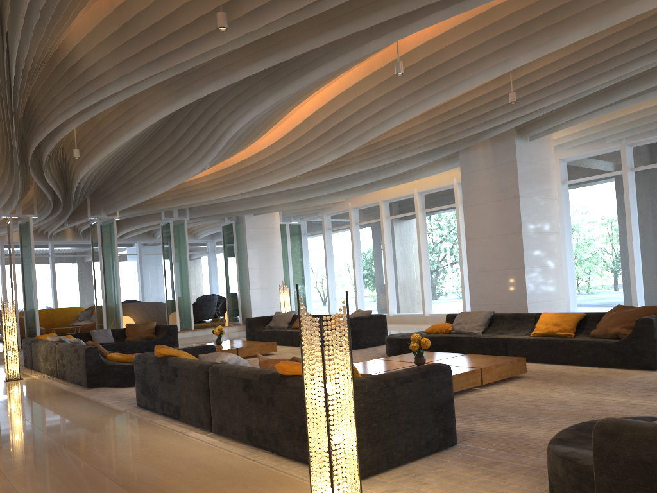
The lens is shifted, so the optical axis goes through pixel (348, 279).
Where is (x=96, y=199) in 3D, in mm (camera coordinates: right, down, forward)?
(-6570, -2072, 14855)

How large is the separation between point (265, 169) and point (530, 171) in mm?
5405

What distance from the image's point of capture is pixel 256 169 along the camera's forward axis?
39.6 feet

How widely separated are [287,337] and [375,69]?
5944 millimetres

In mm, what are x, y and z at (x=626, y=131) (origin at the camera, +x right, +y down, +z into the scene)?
(5252, -2781, 10738)

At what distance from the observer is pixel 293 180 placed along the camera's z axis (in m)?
13.1

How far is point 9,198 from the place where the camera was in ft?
45.3

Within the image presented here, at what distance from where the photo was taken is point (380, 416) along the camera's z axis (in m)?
3.45

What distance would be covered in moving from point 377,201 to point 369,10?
11302 millimetres

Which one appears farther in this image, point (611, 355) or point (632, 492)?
point (611, 355)

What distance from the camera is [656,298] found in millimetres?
10811

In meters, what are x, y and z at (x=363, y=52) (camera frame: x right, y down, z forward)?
(0.16, -2.31, 5.82)

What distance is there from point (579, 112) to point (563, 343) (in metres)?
3.91

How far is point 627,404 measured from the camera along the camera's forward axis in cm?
474

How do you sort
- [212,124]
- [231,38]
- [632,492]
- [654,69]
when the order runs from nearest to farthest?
1. [632,492]
2. [231,38]
3. [654,69]
4. [212,124]

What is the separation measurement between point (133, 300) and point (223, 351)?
12.8 m

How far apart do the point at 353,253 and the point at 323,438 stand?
48.2 ft

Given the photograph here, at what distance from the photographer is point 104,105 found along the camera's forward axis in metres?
6.88

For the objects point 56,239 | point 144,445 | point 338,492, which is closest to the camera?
point 338,492

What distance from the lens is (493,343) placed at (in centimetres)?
771

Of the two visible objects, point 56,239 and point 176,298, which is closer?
point 176,298

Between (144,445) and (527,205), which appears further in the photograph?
(527,205)

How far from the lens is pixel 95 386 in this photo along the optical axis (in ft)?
25.4
